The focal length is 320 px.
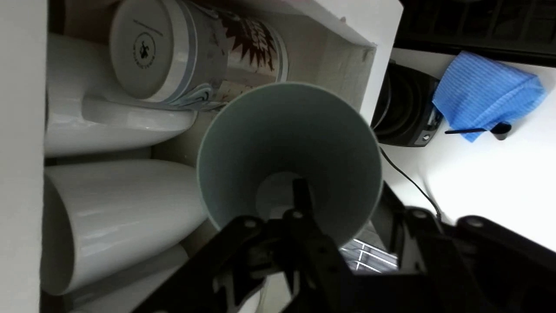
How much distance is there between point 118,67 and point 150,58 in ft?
0.11

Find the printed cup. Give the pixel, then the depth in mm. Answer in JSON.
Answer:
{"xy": [204, 52], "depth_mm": 204}

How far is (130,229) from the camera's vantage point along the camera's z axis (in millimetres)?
251

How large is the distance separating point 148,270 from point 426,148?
0.61 meters

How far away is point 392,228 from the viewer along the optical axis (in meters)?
0.13

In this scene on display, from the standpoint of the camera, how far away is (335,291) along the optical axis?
7.6 centimetres

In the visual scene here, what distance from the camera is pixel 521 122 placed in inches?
23.63

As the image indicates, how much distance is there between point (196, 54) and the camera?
201mm

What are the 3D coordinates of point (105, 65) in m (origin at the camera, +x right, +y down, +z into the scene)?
(-0.132, -0.071, 0.241)

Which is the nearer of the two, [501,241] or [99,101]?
[501,241]

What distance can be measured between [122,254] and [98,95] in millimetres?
124

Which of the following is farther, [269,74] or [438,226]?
[269,74]

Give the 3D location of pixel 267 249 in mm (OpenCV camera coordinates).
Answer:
(-5, 34, 118)

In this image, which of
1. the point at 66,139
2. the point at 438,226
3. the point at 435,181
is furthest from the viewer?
the point at 435,181

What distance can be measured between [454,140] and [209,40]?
61.1cm

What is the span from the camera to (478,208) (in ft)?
2.13

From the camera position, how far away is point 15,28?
9.1 cm

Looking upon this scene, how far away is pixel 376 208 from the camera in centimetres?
15.0
